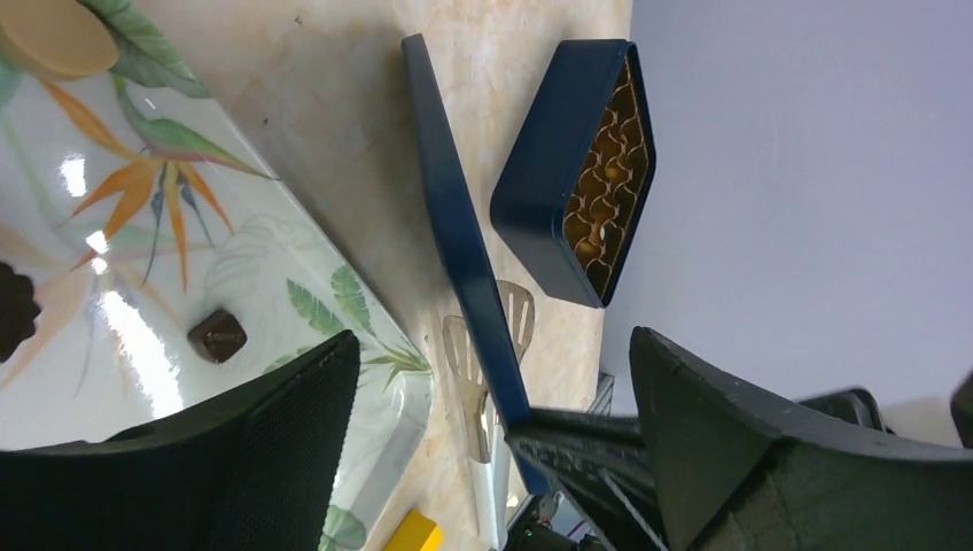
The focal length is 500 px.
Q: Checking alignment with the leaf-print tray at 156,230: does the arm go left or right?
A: Confirmed: left.
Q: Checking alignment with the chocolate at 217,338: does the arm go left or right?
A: Confirmed: left.
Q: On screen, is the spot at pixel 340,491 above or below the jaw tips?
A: The spot at pixel 340,491 appears below the jaw tips in the picture.
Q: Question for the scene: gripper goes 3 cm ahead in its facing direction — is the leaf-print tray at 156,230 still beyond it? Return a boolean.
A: True
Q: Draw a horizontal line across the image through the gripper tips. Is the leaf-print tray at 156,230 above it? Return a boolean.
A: True.
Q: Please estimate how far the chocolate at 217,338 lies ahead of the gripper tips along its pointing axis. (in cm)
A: The chocolate at 217,338: 2.7 cm.
